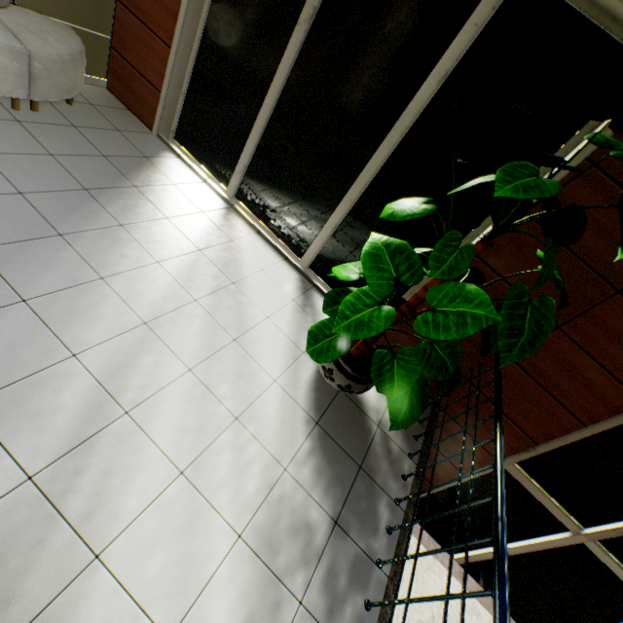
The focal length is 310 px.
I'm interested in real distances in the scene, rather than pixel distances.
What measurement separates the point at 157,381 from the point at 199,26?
3.95 metres

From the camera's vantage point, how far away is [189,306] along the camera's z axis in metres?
2.69

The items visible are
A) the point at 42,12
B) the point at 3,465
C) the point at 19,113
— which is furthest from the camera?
the point at 42,12

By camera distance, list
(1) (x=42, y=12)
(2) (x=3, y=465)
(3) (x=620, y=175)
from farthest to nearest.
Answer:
1. (1) (x=42, y=12)
2. (3) (x=620, y=175)
3. (2) (x=3, y=465)

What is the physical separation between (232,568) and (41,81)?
4.44 meters

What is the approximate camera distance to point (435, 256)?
71.0 inches

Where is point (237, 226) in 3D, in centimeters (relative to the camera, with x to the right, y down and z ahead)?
(-92, -105, 386)

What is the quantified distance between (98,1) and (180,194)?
2.39 m

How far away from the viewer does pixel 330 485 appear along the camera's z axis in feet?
7.66

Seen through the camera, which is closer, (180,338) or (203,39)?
(180,338)

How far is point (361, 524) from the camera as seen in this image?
7.46 feet

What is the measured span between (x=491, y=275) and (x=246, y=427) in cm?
256

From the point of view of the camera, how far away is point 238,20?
331cm

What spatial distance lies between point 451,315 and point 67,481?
2.16 metres

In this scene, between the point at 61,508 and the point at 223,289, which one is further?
the point at 223,289

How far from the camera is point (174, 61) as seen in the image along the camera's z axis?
364 cm

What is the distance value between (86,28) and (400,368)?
17.1 ft

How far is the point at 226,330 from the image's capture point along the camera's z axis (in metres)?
2.74

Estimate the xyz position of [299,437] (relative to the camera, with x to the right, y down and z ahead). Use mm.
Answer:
(-96, 992, 2451)

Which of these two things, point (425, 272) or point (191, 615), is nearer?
point (191, 615)

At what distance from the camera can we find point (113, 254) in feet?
8.56

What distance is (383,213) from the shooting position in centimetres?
204

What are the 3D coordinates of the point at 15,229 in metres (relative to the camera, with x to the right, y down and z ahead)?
(-2.18, -0.60, 2.29)
